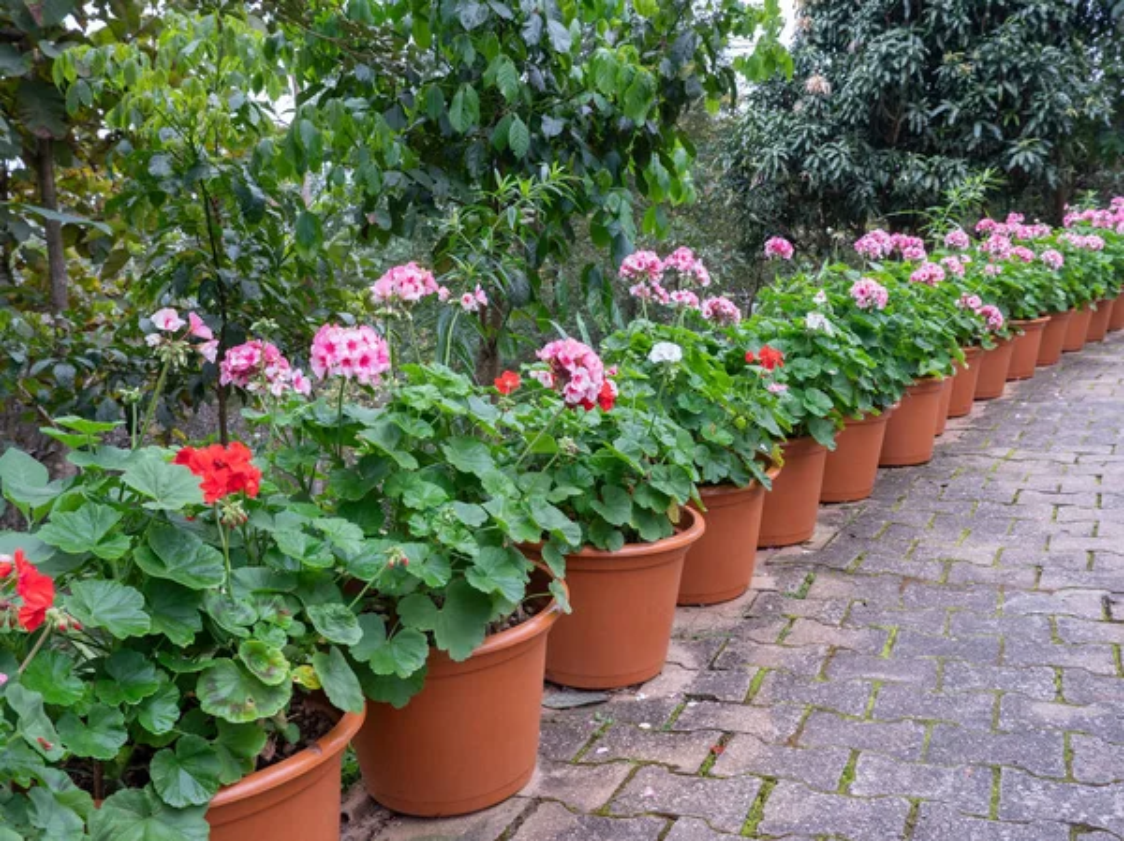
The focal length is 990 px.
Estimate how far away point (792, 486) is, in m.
3.201
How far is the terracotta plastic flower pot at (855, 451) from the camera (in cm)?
367.0
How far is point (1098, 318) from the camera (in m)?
7.566
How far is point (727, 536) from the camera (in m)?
2.758
